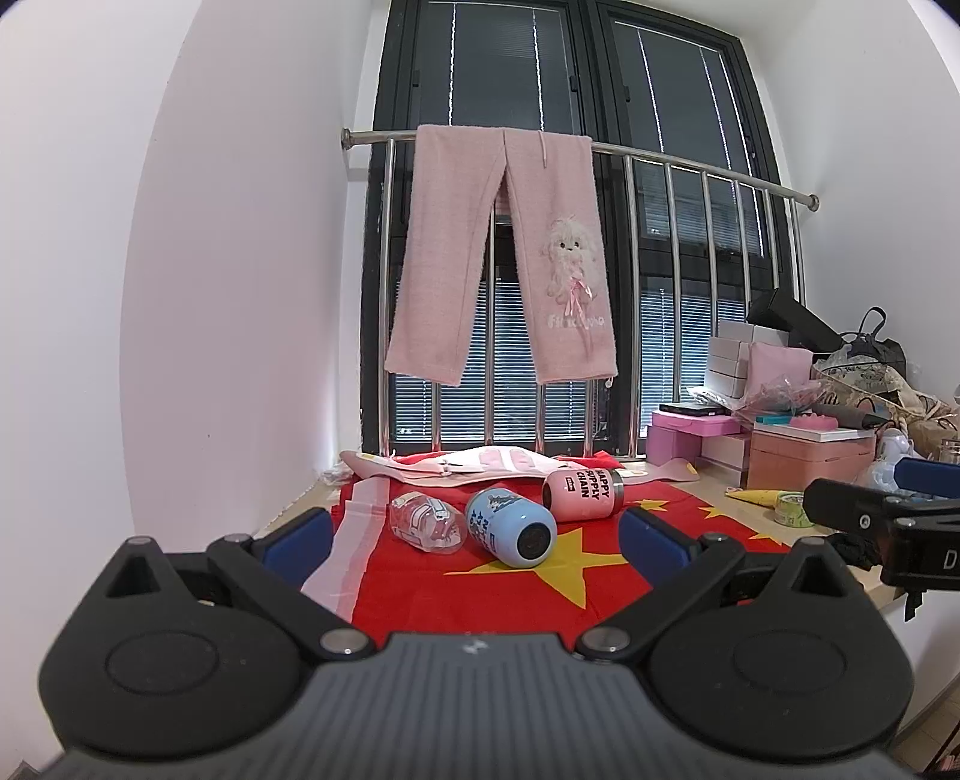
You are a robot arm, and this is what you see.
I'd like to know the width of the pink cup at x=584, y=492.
Around 8.3 centimeters
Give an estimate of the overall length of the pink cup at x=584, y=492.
Around 13.1 centimeters
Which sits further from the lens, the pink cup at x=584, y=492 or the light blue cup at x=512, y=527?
The pink cup
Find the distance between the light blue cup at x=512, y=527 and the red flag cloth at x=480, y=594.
Around 9.0 centimeters
